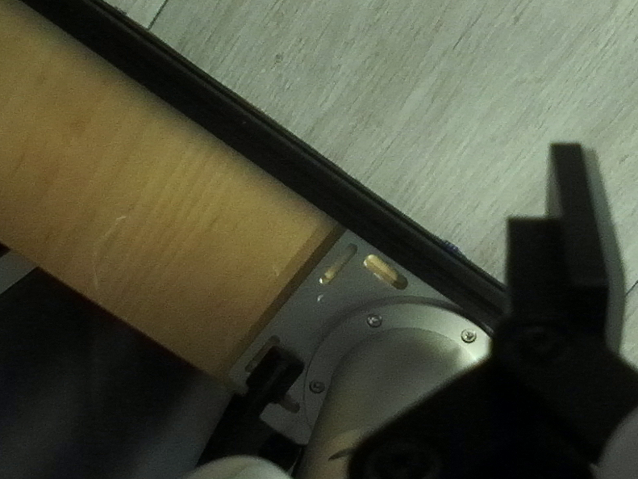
| the spot at (178, 176) distance from lens | 48.3 cm |
| the spot at (558, 396) depth from viewpoint | 9.6 cm |
| spatial distance the spot at (558, 396) to the spot at (178, 176) | 40.3 cm |
